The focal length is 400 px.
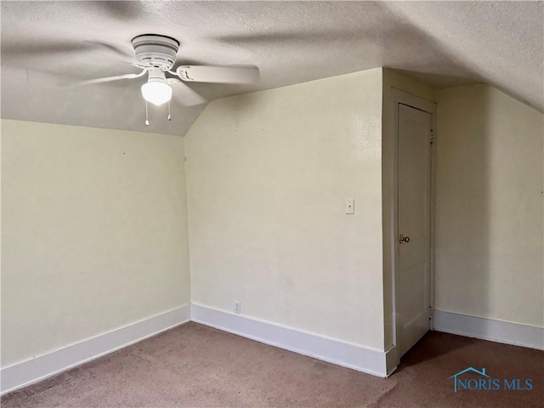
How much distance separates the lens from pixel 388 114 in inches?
107

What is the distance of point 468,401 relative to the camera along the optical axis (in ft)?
7.88

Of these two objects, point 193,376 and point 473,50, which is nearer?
point 473,50

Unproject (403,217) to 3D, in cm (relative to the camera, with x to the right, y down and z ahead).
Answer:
(98, 10, 297)

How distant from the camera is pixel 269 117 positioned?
319 centimetres

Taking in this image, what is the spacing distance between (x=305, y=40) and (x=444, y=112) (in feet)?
6.02

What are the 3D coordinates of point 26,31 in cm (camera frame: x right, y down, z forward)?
(-112, -78, 181)

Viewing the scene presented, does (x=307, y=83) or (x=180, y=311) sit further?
(x=180, y=311)

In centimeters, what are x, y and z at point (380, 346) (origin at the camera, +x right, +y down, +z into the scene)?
(75, 99, 275)

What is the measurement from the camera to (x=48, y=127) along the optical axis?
281cm

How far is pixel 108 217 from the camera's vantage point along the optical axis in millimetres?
3213

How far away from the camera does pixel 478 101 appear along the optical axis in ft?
10.5

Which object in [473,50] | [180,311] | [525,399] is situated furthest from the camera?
[180,311]

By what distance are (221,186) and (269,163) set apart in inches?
22.6

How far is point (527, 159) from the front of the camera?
304 centimetres

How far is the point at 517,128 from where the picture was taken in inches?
121

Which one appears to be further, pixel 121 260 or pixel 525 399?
pixel 121 260

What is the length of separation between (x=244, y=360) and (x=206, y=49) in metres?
2.21

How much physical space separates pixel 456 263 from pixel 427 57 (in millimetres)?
1826

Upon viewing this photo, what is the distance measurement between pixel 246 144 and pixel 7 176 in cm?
173

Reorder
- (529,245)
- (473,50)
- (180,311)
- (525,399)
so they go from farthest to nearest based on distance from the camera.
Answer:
1. (180,311)
2. (529,245)
3. (525,399)
4. (473,50)

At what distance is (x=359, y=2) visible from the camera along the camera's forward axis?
1613 mm

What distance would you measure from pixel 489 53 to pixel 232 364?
100 inches
